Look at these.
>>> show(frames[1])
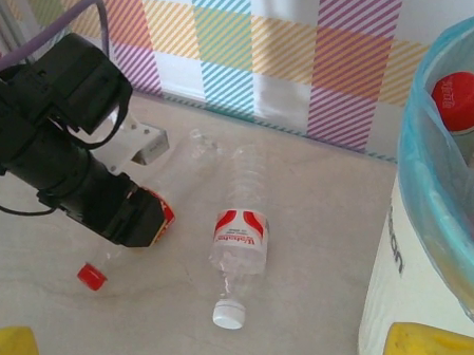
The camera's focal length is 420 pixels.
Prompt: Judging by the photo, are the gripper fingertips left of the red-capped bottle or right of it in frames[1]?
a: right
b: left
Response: a

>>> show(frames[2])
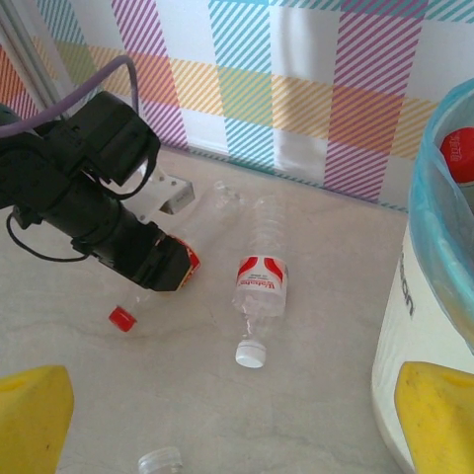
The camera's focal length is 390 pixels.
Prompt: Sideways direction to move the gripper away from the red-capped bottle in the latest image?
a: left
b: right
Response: b

